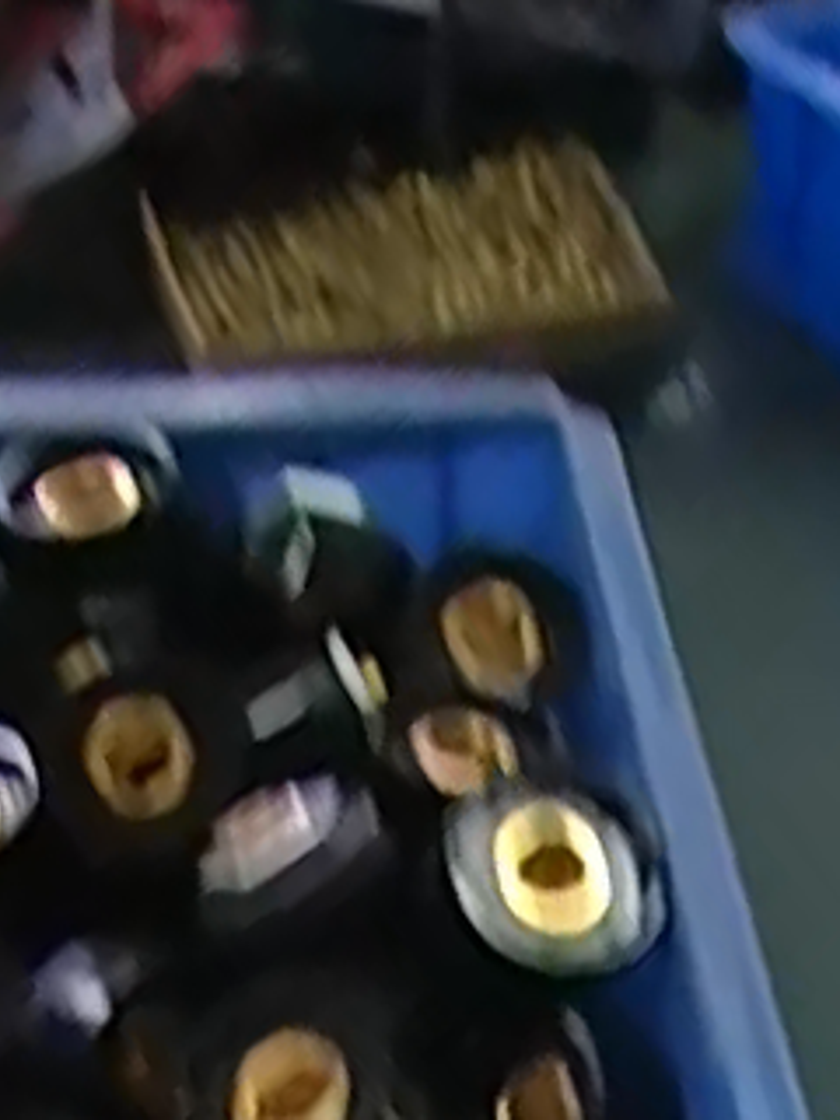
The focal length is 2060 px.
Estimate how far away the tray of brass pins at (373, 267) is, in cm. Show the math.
Edges: (162, 303), (644, 236)
True size: about 13.9 cm
Apparent size = sqrt((644 - 162)^2 + (303 - 236)^2) = 487 px
Distance from the camera = focal length * true size / apparent size = 2060 * 13.9 / 487 = 58.8 cm
